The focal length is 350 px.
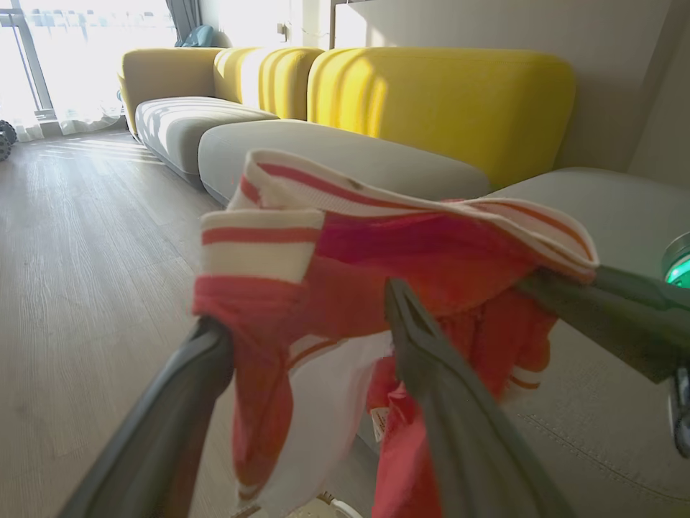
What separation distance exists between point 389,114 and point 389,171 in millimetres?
563

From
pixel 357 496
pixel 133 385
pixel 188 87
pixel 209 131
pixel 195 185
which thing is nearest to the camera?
pixel 357 496

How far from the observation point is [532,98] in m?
1.070

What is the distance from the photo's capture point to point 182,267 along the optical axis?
1190 mm

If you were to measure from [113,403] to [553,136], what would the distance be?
146.0 centimetres

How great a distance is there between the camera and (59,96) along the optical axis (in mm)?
2826

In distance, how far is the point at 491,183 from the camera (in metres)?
1.158

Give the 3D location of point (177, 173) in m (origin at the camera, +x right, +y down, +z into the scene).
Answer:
(-0.947, -0.482, 1.906)

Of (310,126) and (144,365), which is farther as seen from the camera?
(310,126)

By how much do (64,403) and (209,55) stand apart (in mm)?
2622

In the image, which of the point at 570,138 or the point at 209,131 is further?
the point at 209,131

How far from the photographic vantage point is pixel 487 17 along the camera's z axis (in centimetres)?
136.3

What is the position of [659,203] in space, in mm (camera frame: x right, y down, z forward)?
(747, -131, 849)

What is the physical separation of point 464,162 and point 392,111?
39.3 cm

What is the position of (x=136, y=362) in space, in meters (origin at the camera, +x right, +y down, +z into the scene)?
(-0.514, 0.255, 0.833)

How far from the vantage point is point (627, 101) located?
3.686 ft

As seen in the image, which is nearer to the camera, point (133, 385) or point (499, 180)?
point (133, 385)

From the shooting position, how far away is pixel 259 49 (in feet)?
7.126

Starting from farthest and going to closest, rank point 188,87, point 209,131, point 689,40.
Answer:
point 188,87, point 209,131, point 689,40

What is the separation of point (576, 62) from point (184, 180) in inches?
74.56

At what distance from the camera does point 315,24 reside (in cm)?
211.6

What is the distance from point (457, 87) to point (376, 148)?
1.116ft

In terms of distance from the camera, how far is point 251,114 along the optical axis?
5.880ft
